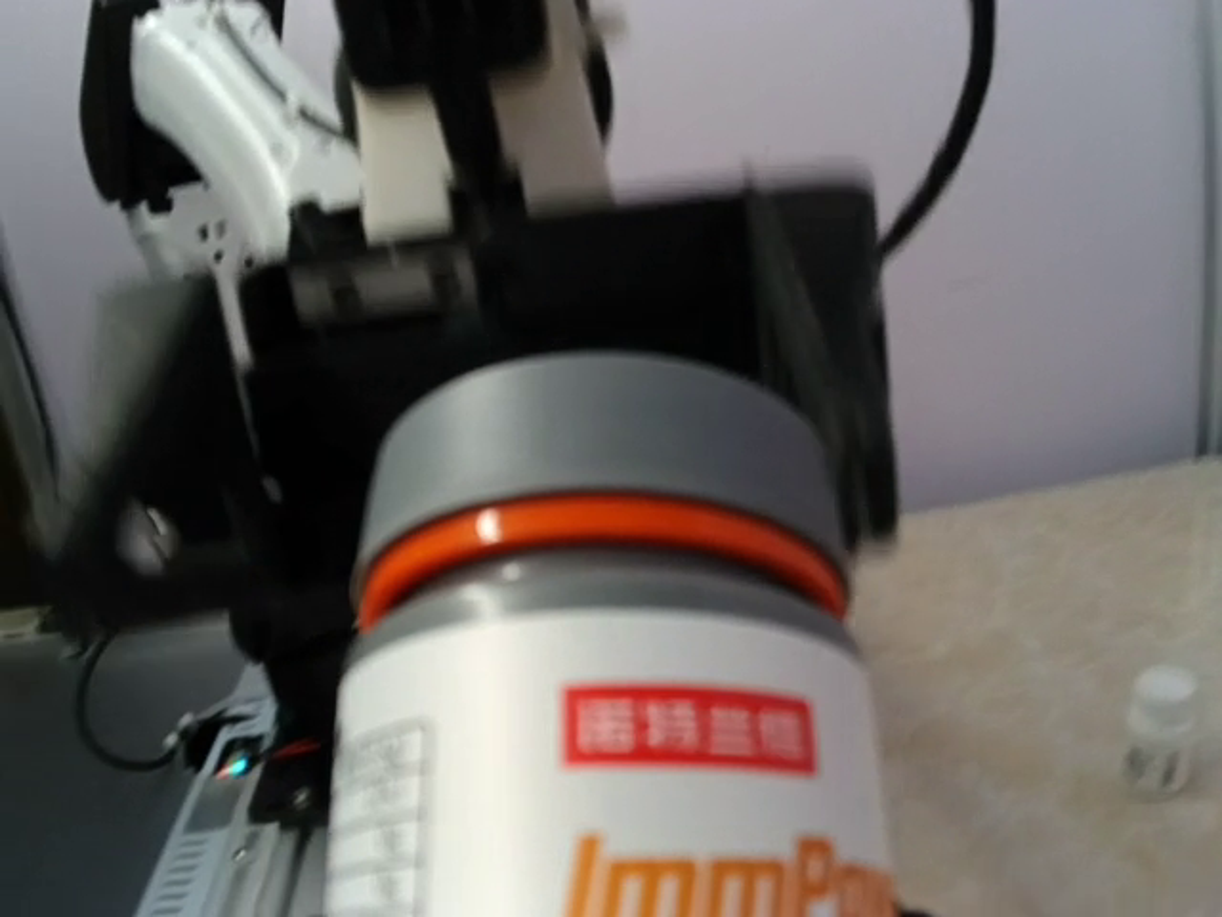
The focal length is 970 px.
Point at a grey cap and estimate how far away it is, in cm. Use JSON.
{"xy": [569, 421], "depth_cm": 8.3}
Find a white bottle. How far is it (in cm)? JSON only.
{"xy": [1159, 721], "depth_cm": 41.6}
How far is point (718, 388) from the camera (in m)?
0.087
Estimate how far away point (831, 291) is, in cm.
13.0
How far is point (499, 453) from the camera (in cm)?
8.3
